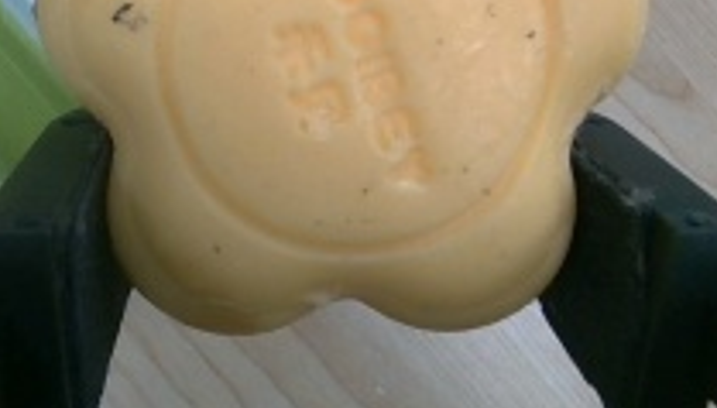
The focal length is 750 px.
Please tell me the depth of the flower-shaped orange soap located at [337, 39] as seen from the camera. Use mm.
56 mm

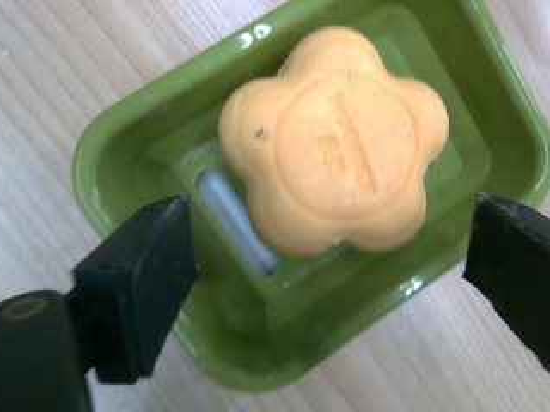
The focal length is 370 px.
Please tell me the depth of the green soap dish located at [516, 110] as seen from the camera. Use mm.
105 mm

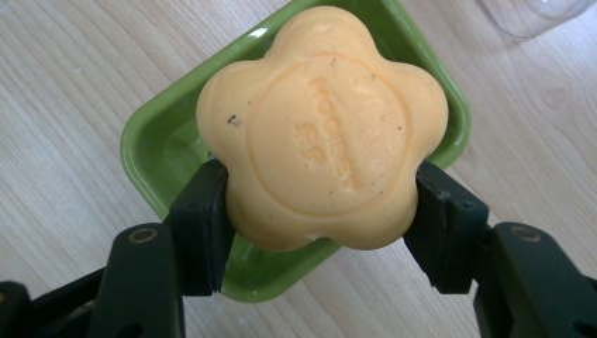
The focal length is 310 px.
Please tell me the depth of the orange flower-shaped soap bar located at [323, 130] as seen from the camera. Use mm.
57 mm

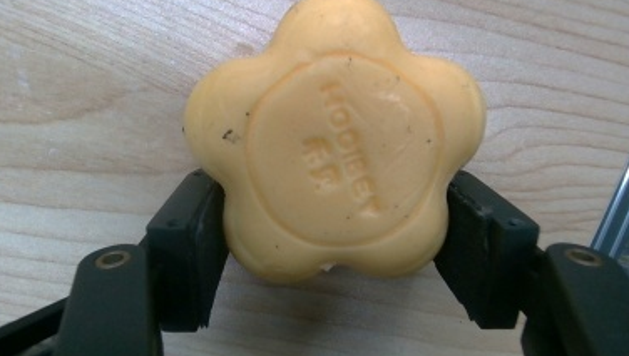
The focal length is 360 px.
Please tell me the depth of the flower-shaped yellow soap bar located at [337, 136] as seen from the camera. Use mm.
63 mm

